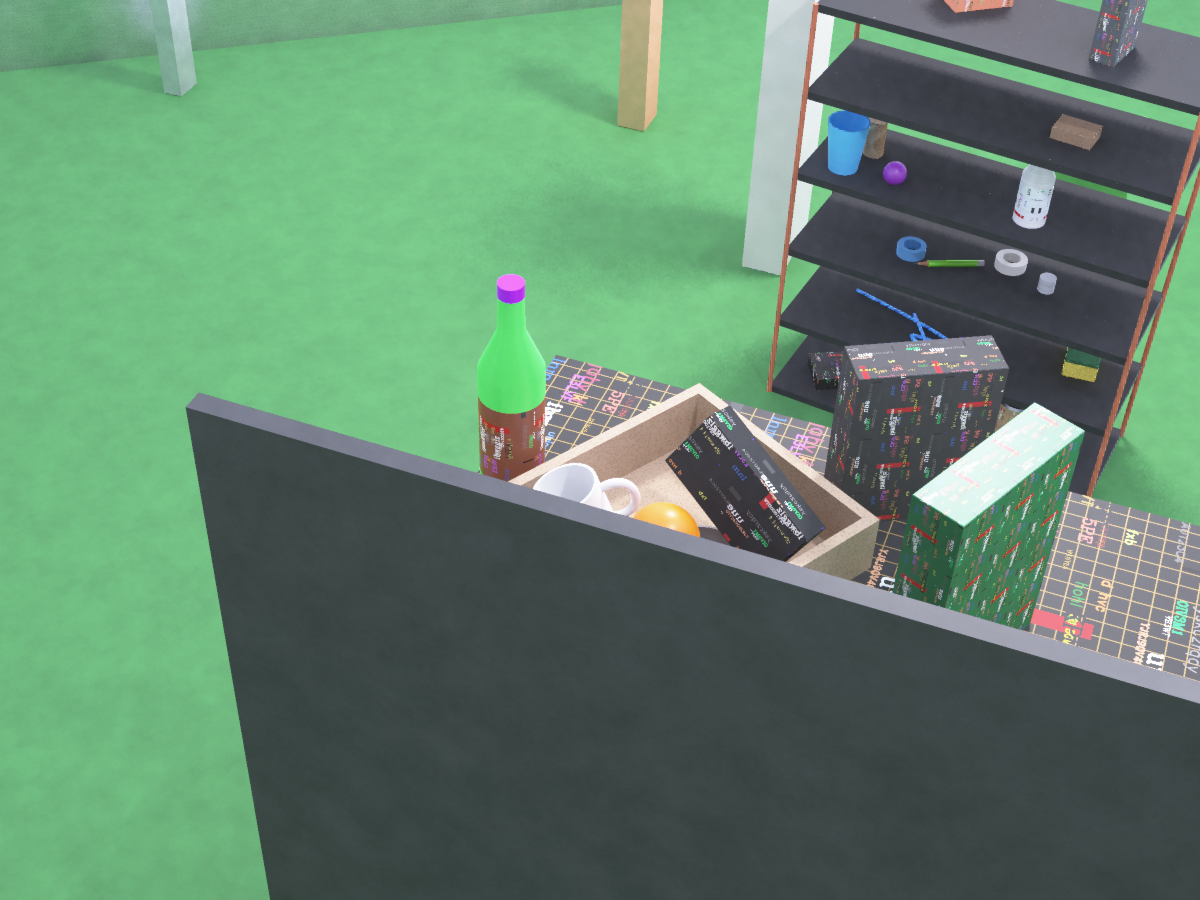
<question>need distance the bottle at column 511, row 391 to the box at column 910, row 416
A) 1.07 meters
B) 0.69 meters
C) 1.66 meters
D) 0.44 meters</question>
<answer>D</answer>
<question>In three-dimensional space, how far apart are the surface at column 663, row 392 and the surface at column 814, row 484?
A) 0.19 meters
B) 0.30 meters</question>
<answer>B</answer>
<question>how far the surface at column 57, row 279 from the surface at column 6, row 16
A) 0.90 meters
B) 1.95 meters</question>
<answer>A</answer>
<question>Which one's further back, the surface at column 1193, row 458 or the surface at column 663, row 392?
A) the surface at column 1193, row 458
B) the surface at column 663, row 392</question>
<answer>A</answer>
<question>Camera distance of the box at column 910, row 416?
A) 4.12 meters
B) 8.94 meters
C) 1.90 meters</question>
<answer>C</answer>
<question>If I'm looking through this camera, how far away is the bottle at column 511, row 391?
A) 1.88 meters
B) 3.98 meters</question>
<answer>A</answer>
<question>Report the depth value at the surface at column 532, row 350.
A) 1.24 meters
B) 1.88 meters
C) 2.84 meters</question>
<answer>B</answer>
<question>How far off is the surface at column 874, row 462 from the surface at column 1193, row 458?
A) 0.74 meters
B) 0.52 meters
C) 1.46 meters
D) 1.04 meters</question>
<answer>C</answer>
